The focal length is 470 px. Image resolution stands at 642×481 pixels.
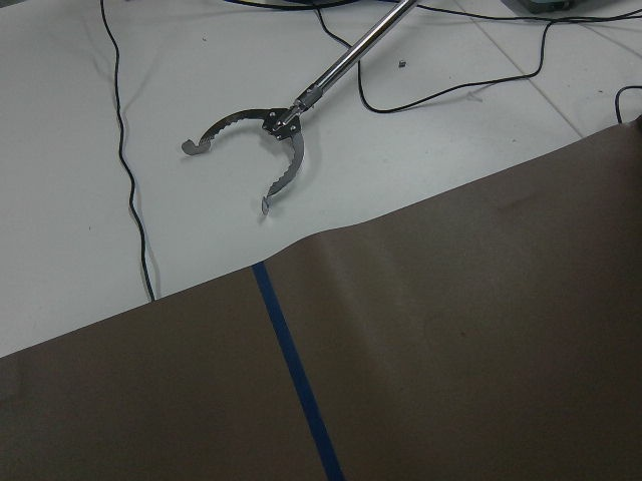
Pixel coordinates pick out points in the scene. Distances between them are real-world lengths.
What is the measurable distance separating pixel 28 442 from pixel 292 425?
0.18 m

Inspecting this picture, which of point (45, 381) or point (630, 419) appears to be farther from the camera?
point (45, 381)

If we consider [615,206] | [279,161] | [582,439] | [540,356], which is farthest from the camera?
[279,161]

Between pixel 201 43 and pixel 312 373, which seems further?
pixel 201 43

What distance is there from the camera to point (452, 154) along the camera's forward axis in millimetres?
551

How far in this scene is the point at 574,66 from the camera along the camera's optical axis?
24.10 inches

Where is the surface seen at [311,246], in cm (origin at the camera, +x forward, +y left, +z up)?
(38.0, 0.8, -0.2)

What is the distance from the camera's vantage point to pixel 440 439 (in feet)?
0.99

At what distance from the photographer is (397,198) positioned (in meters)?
0.53

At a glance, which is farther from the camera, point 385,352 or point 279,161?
point 279,161

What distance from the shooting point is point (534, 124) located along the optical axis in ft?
1.86

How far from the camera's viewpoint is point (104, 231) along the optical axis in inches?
20.88

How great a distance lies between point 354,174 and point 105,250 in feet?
0.96

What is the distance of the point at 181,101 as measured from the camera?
630 millimetres

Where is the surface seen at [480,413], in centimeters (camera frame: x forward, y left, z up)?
(30.9, -10.6, -11.3)

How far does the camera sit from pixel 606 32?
0.64 metres

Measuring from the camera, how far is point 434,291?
1.165 ft

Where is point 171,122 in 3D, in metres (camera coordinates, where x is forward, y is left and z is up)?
(0.610, 0.197, 0.158)

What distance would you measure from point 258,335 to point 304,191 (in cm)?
23.2

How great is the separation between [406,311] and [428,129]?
0.994 ft

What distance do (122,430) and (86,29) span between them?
2.154ft

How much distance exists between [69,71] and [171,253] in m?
0.37

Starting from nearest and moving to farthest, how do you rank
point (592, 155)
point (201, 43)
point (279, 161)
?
1. point (592, 155)
2. point (279, 161)
3. point (201, 43)
